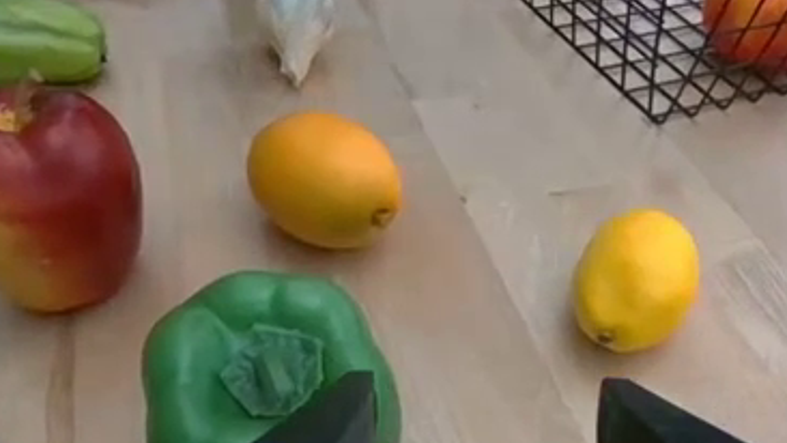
Prompt: Left of the end effector or right of it, where's the yellow lemon at 635,278?
Response: right

Prompt: What is the lateral distance, with direction, from the gripper tips to the green pepper at 263,338? (in centimetres)
Response: left: 5.8

Prompt: How far forward of the tool tip is the yellow lemon at 635,278, along the tool axis? (in centimetres) Just the number.
Response: 16.4

Prompt: how far ahead along the gripper direction is the green pepper at 263,338
(in centimetres) Just the number.
Response: 8.8

